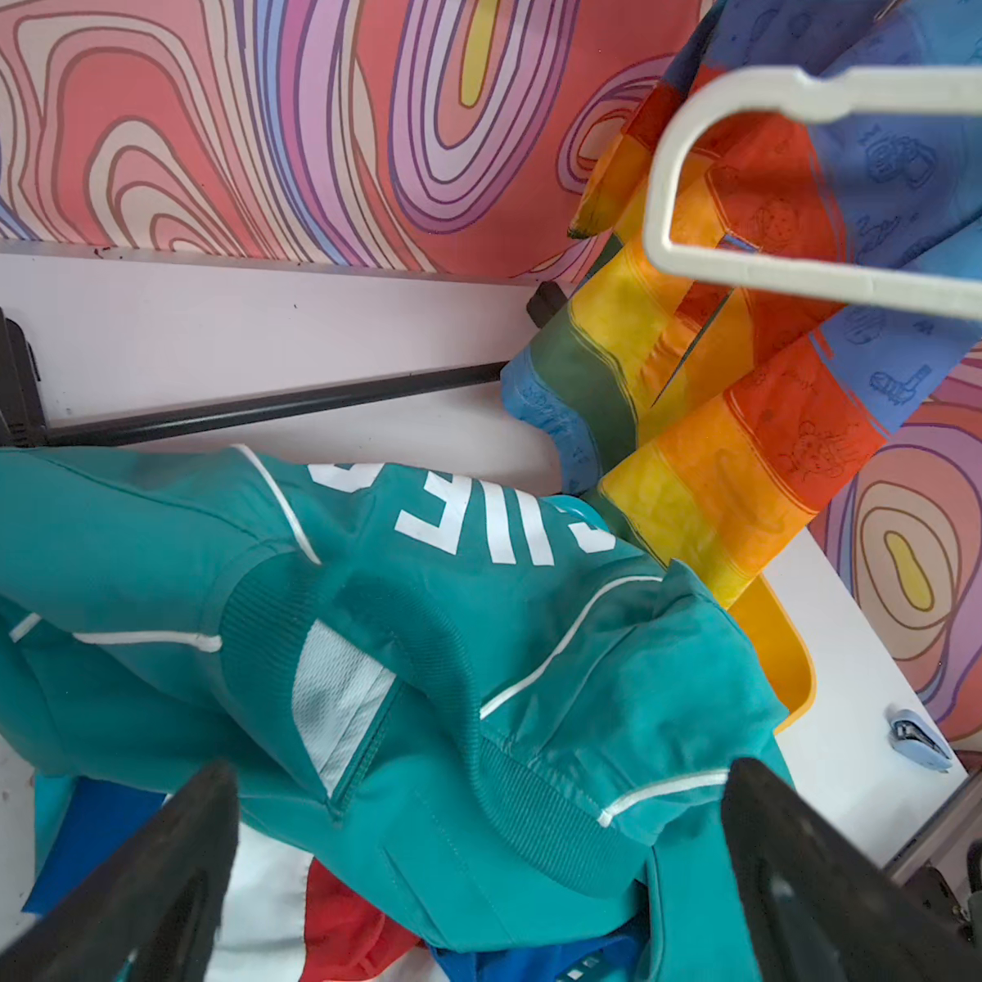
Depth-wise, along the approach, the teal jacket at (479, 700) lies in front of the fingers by 4.2 inches.
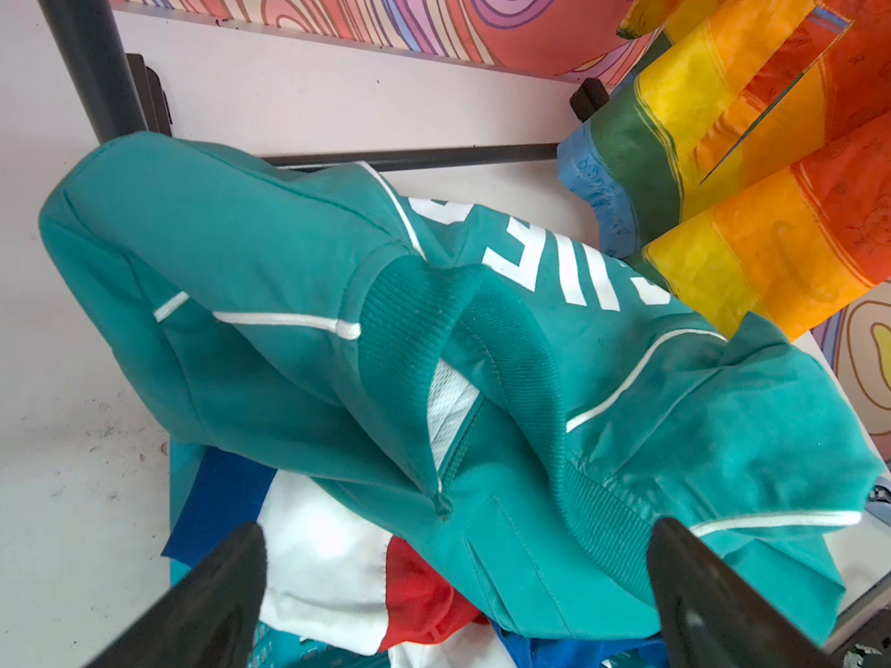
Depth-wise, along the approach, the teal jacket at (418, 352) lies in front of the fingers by 1.7 inches.
